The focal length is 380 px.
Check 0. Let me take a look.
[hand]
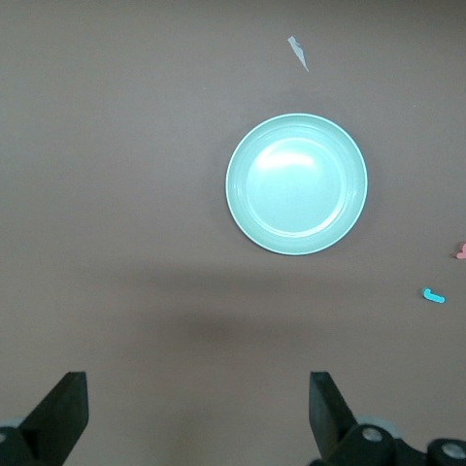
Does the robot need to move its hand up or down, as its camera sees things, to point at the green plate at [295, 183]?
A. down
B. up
B.
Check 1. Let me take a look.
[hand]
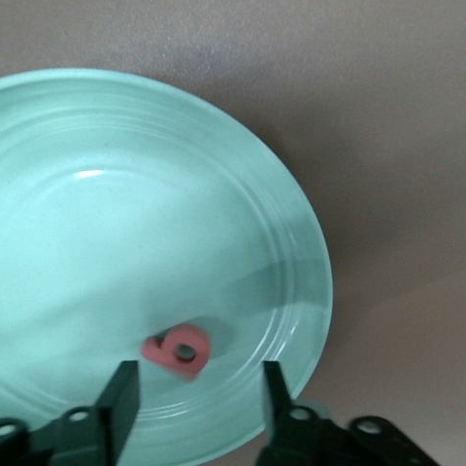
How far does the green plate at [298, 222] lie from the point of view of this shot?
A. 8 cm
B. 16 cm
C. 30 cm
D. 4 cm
B.
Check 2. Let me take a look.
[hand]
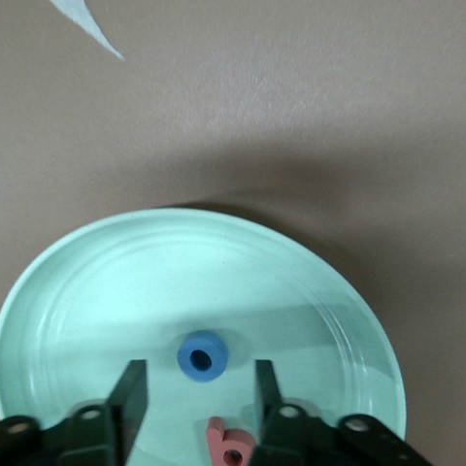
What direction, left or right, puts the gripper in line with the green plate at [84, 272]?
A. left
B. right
A.
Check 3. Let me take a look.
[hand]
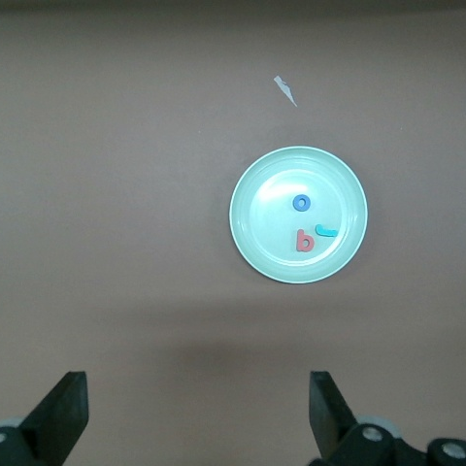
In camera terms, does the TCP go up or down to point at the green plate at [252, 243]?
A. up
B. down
A.
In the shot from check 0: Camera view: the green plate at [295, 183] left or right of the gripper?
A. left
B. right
B.
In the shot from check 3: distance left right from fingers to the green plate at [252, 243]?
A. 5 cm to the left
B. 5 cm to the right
B.
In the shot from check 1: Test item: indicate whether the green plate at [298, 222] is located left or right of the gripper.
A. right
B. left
A.
